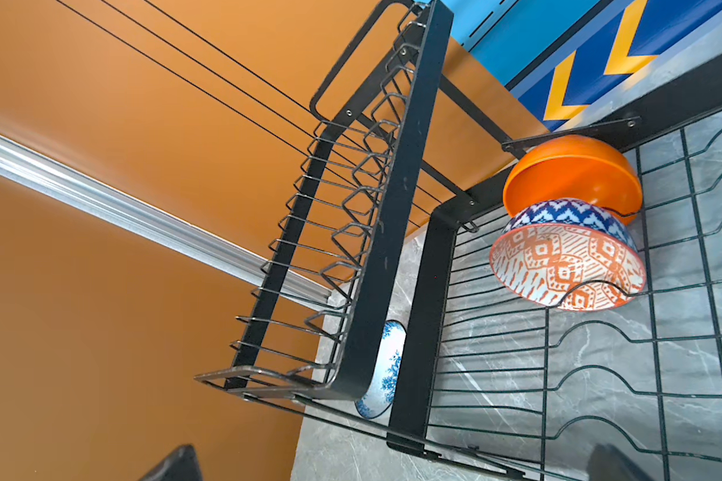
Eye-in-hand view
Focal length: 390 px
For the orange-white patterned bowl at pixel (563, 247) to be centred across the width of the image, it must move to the left.
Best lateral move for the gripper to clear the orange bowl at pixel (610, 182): left.
